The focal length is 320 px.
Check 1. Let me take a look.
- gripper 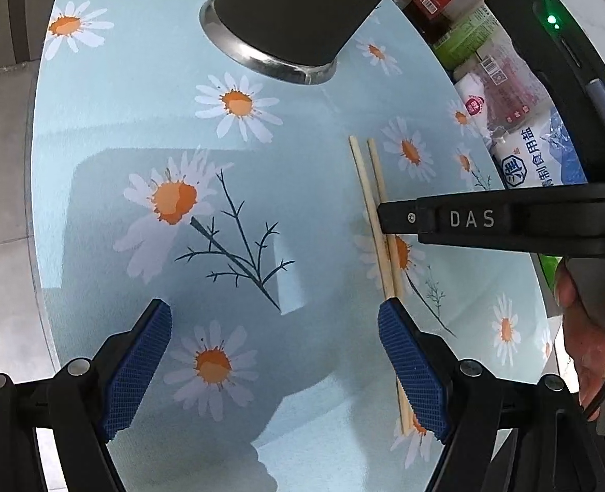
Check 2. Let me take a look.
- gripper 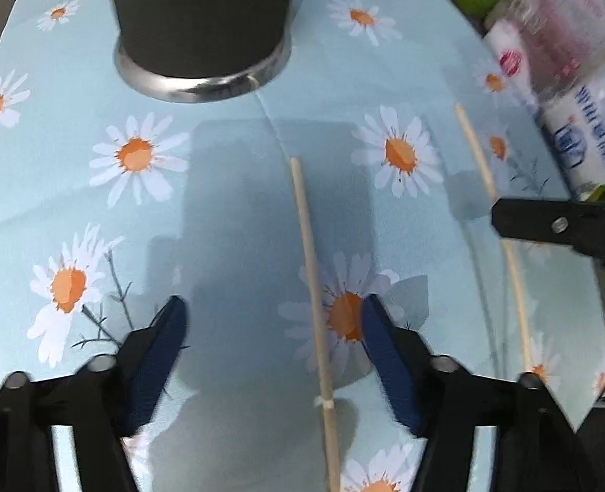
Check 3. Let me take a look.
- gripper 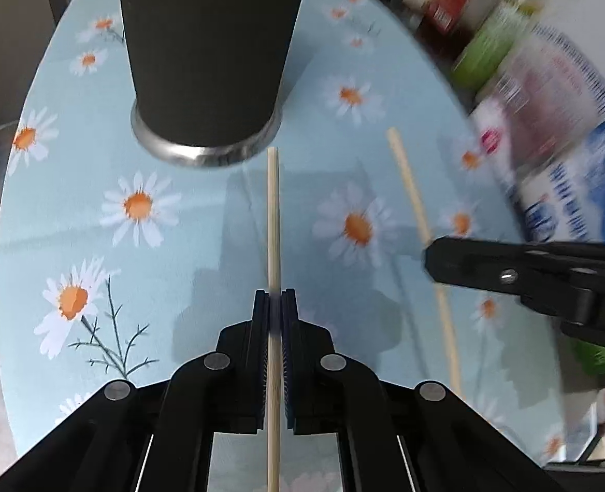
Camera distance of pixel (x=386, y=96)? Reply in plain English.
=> The range from the camera to pixel (x=386, y=96) is 289 millimetres.
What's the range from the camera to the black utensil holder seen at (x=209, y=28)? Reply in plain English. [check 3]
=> The camera's distance to the black utensil holder seen at (x=209, y=28) comes out to 120 millimetres.
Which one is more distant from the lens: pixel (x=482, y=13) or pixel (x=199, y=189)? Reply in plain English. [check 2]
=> Comparing how far pixel (x=482, y=13) and pixel (x=199, y=189) are from the camera, the farther is pixel (x=482, y=13).
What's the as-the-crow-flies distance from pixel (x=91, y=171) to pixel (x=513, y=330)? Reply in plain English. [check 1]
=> The distance from pixel (x=91, y=171) to pixel (x=513, y=330) is 353 millimetres.
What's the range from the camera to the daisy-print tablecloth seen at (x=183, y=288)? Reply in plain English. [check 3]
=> The depth of the daisy-print tablecloth seen at (x=183, y=288) is 169 millimetres.
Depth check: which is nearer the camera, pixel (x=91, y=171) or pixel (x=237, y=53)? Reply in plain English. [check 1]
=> Comparing pixel (x=91, y=171) with pixel (x=237, y=53), the nearer to the camera is pixel (x=91, y=171).
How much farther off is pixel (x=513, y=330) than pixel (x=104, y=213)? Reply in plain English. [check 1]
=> Relative to pixel (x=104, y=213), pixel (x=513, y=330) is further back by 138 millimetres.
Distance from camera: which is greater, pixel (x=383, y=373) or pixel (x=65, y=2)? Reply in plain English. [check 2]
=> Of pixel (x=383, y=373) and pixel (x=65, y=2), the camera is farther from pixel (x=65, y=2).
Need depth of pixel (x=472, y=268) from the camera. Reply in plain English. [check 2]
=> Relative to the camera, pixel (x=472, y=268) sits at a depth of 174 millimetres.
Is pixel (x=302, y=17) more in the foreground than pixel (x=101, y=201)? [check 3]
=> nope
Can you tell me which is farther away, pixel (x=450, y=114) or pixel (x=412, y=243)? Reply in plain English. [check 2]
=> Between pixel (x=450, y=114) and pixel (x=412, y=243), the one lying at greater depth is pixel (x=450, y=114).
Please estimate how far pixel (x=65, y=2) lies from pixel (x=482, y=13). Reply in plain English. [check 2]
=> Pixel (x=65, y=2) and pixel (x=482, y=13) are 441 millimetres apart.
